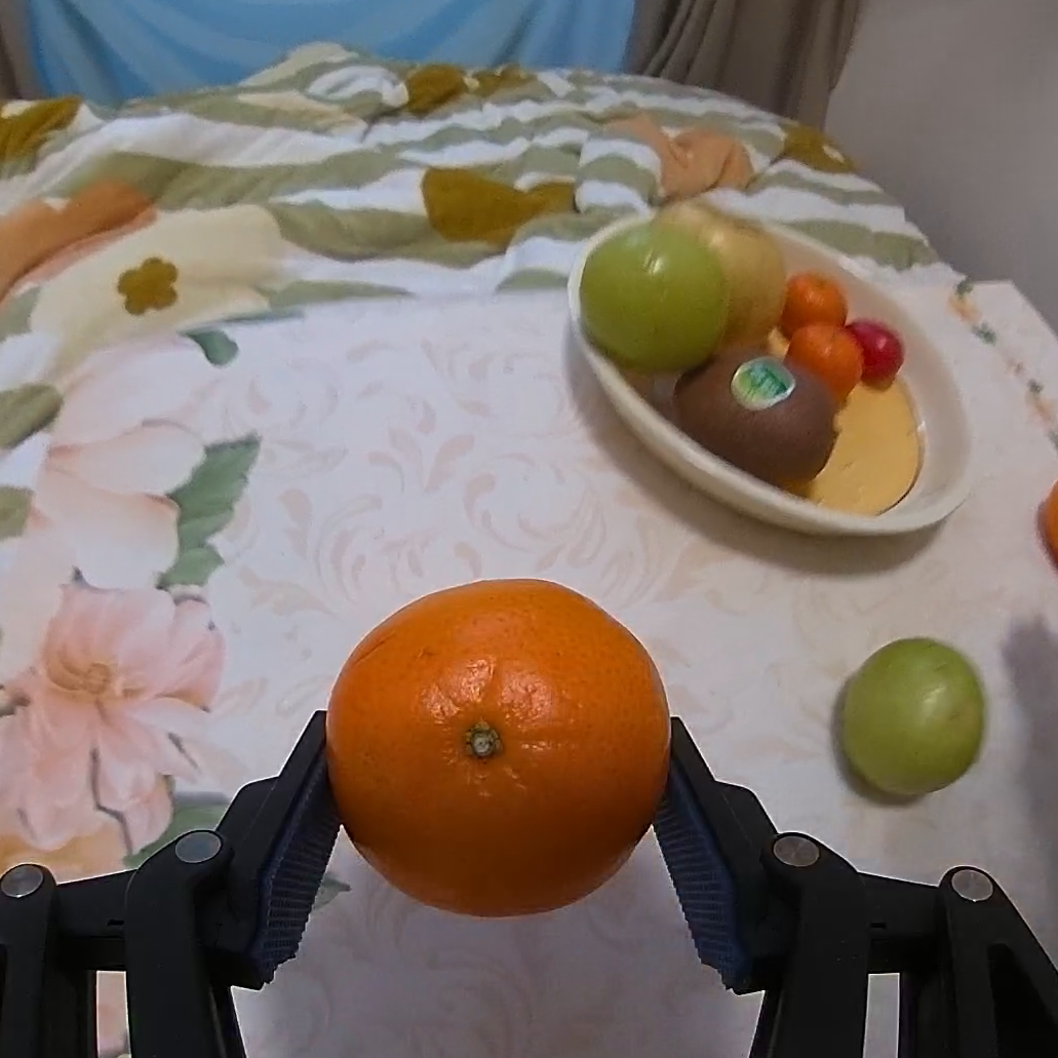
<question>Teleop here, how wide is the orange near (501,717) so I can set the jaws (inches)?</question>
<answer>About 2.1 in across.</answer>
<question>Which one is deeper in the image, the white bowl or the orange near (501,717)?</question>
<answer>The white bowl, by depth.</answer>
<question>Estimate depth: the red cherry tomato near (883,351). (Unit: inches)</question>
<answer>Looks like 10.1 in.</answer>
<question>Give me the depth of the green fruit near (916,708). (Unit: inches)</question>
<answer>Roughly 6.1 in.</answer>
